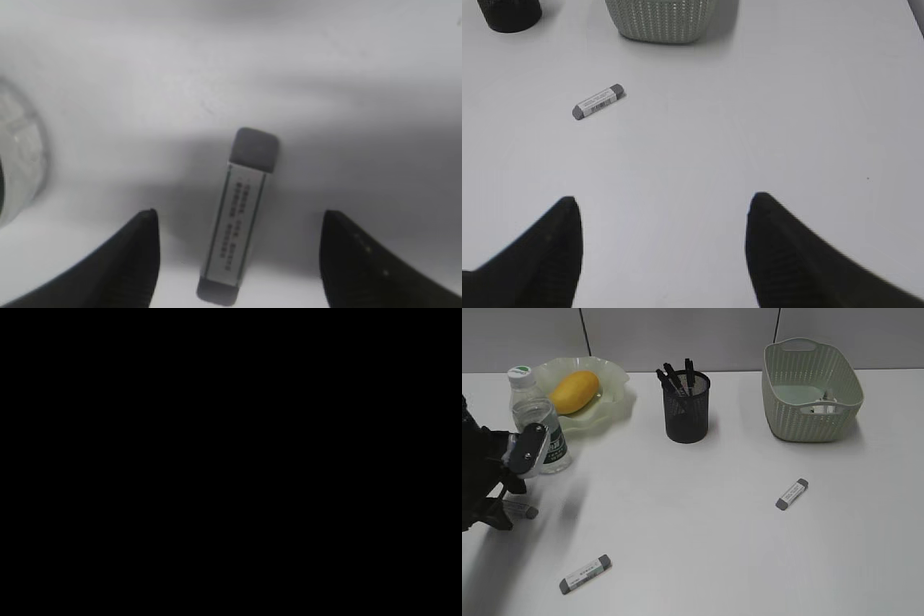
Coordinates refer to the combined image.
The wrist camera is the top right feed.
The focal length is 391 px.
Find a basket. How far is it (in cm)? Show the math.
Position in the image: (661, 10)
Edge pixels: (607, 5), (715, 5)
Apparent size = 715 − 607 = 108 px
Actual size ≈ 13.5 cm
Distance from the camera = focal length × actual size / apparent size = 391 × 13.5 / 108 = 48.9 cm
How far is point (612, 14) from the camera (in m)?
0.500
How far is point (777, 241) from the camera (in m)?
0.094
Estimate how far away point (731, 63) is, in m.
0.491
